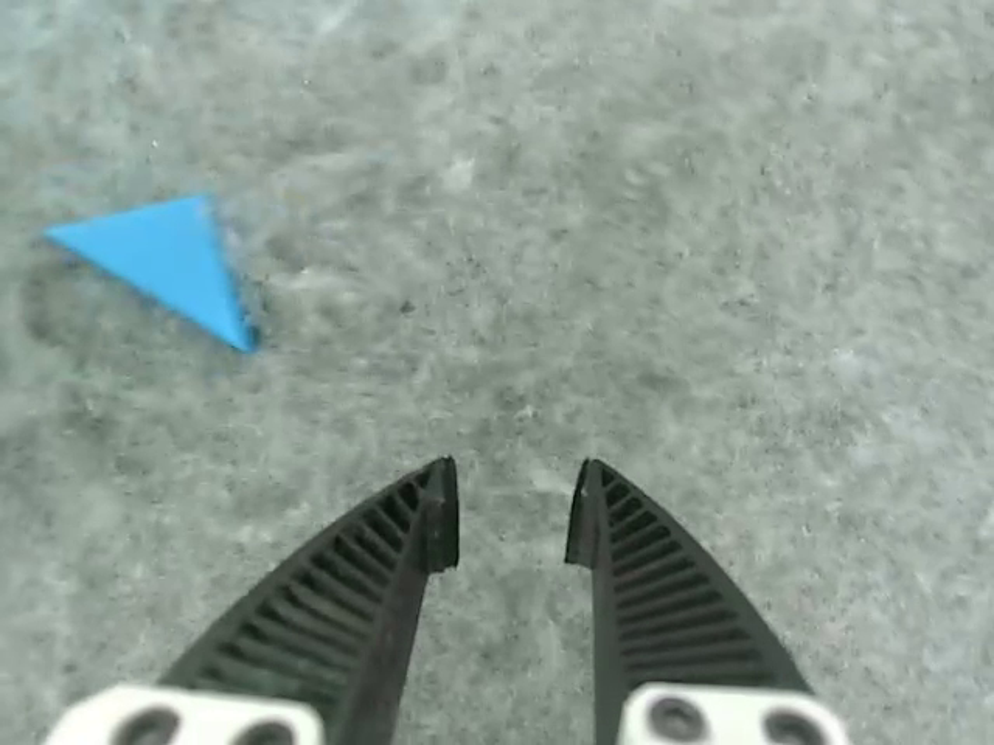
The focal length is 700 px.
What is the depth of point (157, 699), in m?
0.073
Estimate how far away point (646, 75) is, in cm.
18.0
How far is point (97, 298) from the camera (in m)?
0.150
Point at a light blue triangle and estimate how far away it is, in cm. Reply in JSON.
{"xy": [163, 264], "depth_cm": 14.6}
